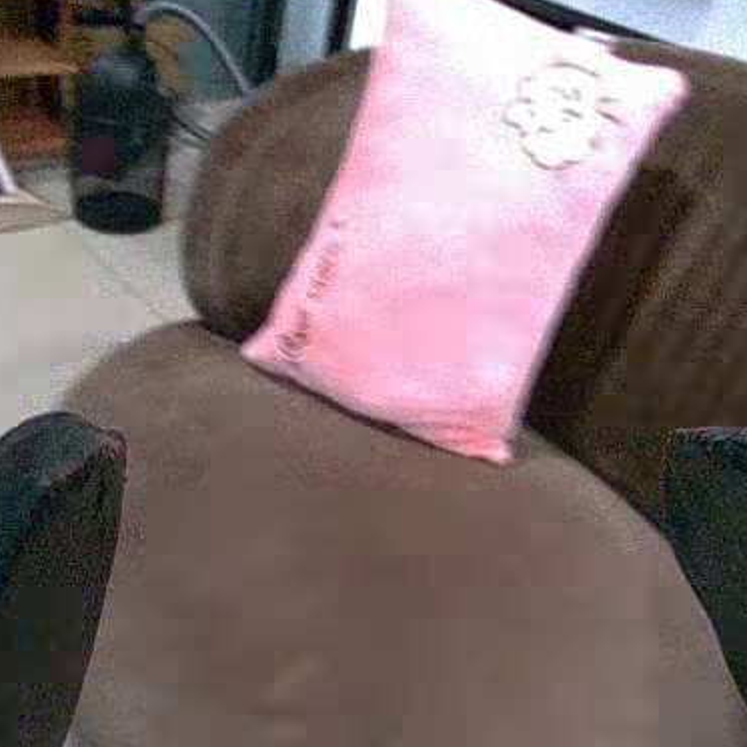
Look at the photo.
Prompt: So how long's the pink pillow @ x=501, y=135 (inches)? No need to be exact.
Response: Approximately 14 inches.

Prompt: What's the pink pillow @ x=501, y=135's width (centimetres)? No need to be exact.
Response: roughly 23 centimetres

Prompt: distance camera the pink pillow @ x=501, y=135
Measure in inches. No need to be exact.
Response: Maybe 26 inches.

